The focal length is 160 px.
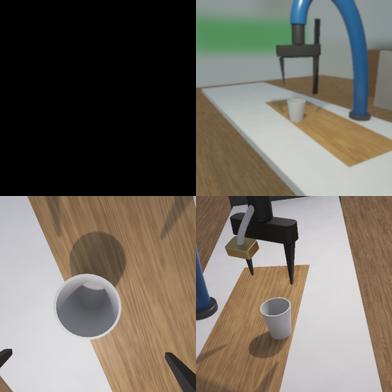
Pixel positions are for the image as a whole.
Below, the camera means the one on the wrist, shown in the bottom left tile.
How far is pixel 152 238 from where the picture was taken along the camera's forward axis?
0.240 meters

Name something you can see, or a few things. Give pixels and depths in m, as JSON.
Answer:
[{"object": "cup", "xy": [87, 306], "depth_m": 0.256}]

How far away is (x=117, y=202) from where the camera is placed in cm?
23.5

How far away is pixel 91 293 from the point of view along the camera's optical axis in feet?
0.827

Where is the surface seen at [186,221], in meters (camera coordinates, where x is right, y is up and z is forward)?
(0.136, 0.110, 0.235)

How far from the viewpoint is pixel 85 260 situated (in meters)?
0.249

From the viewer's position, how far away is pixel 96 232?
0.793ft

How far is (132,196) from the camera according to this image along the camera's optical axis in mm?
233

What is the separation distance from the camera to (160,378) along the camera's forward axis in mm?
277

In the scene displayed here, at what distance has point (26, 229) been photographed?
0.804ft
